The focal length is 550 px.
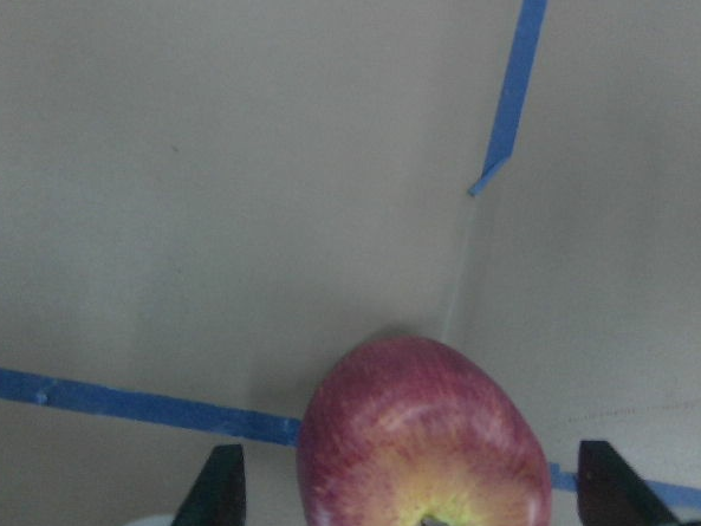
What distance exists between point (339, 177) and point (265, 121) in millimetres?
36

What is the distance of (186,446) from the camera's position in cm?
21.1

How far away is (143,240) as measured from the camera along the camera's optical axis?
206mm

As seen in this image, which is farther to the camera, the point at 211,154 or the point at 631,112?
the point at 631,112

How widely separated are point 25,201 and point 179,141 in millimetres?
58

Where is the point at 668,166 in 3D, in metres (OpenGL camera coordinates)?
(0.141, 0.043, -0.238)

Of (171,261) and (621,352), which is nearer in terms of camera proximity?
(171,261)

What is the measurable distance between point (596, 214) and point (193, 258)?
168mm

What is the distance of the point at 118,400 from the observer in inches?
8.11

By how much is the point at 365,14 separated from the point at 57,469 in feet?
0.683

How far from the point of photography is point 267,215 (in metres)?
0.212

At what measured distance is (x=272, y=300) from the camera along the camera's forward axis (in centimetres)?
21.4

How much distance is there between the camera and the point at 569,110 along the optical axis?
0.753 feet

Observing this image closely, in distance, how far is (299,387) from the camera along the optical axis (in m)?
0.217

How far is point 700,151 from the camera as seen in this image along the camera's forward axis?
0.240 m

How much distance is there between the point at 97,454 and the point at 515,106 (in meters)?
0.213

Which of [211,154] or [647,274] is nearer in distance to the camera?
[211,154]

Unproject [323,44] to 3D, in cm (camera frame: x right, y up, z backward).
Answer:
(-1.1, 8.5, -21.3)

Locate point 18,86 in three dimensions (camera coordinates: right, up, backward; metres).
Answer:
(-0.119, 0.063, -0.199)

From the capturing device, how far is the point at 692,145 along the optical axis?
0.240 meters

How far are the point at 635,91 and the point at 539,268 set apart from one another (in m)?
0.089
